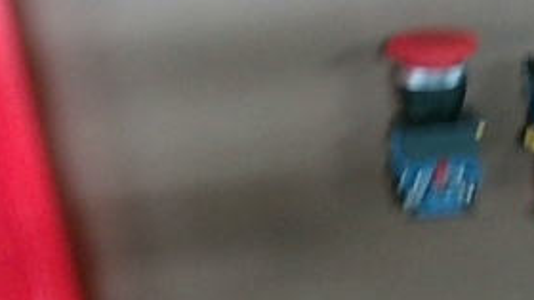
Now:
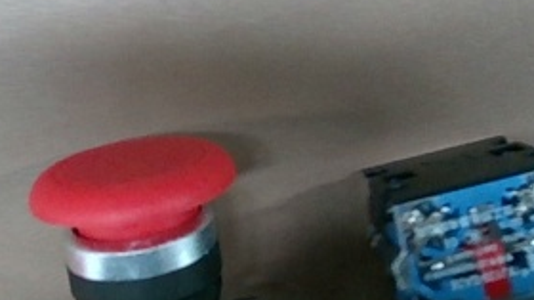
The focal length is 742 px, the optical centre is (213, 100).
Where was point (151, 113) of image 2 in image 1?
[428, 20]
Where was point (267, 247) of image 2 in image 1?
[473, 90]
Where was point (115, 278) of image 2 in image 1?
[425, 87]
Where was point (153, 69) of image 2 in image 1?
out of view
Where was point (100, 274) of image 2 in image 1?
[417, 85]
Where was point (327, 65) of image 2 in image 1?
[514, 4]
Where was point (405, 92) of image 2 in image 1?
out of view
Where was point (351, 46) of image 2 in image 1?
out of view
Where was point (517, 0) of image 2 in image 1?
out of view
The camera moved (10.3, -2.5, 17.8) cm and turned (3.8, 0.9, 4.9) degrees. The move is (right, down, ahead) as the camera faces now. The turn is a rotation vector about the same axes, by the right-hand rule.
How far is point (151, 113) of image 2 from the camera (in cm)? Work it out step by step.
In image 1: (428, 20)
Lens distortion: small
Corrected for the turn = (428, 20) rotated by (-3.8, -0.9, -4.9) degrees = (409, 52)
Disparity in x = 409 − 151 = 258 px
Pixels from centre = 409 − 213 = 196 px
Depth = (focal length × move right − pixels from centre × move ahead) / disparity = (742 × 10.3 − 196 × 17.8) / 258 = (7642.6 − 3488.8) / 258 = 4153.8 / 258 = 16.1 cm
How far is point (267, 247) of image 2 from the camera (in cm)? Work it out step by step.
In image 1: (473, 90)
Lens distortion: small
Corrected for the turn = (473, 90) rotated by (-3.8, -0.9, -4.9) degrees = (460, 118)
Disparity in x = 460 − 267 = 193 px
Pixels from centre = 460 − 213 = 247 px
Depth = (focal length × move right − pixels from centre × move ahead) / disparity = (742 × 10.3 − 247 × 17.8) / 193 = (7642.6 − 4396.6) / 193 = 3246 / 193 = 16.8 cm
